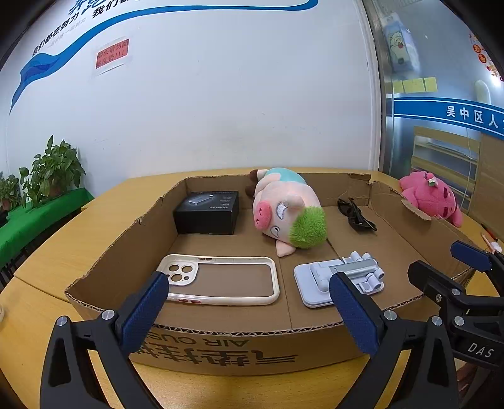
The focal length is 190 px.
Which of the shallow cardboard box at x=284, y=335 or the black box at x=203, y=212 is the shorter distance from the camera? The closer one is the shallow cardboard box.
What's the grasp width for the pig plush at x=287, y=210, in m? About 0.097 metres across.
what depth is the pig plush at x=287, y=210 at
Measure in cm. It's about 25.6 centimetres away.
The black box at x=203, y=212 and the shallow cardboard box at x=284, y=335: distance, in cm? I'd say 25.1 centimetres.
